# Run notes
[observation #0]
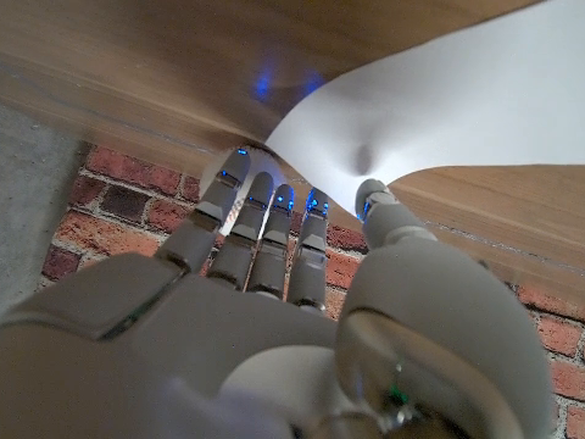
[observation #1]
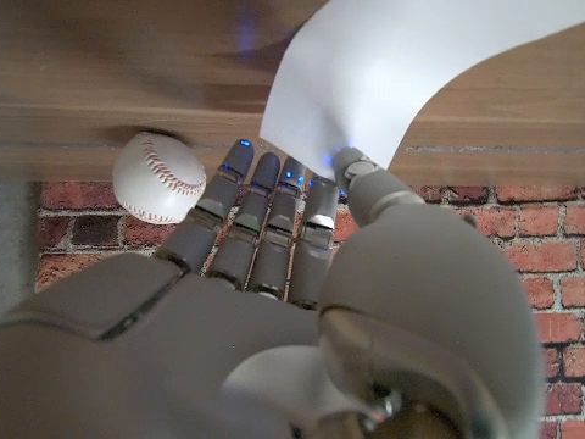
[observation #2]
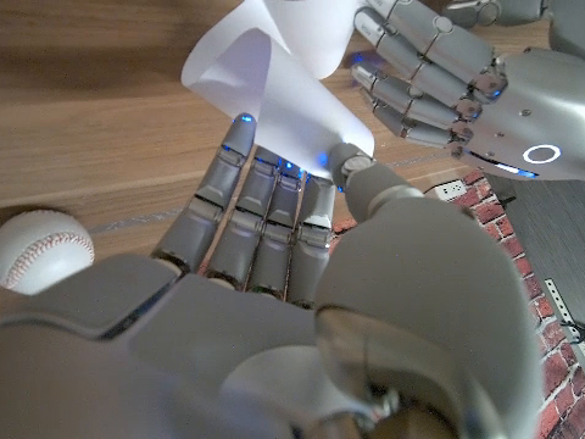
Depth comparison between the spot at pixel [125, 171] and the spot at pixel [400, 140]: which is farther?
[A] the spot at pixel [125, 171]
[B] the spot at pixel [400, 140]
[B] the spot at pixel [400, 140]

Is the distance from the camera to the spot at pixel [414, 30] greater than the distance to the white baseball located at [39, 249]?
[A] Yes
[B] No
[B] No

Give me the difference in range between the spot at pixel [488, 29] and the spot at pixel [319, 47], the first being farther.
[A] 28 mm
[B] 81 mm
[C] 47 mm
[B] 81 mm

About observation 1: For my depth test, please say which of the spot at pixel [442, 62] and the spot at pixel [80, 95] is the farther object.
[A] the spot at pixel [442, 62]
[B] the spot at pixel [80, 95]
[B] the spot at pixel [80, 95]

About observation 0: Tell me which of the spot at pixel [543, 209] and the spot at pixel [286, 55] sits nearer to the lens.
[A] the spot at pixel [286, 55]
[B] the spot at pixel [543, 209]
[A] the spot at pixel [286, 55]

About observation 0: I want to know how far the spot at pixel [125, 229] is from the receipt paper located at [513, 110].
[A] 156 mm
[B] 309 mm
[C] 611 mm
[C] 611 mm

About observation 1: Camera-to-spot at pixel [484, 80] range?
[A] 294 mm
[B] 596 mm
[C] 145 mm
[C] 145 mm

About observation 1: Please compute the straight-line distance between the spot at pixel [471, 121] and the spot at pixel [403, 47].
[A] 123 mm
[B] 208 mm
[A] 123 mm

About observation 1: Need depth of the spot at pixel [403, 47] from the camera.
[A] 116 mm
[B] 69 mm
[A] 116 mm

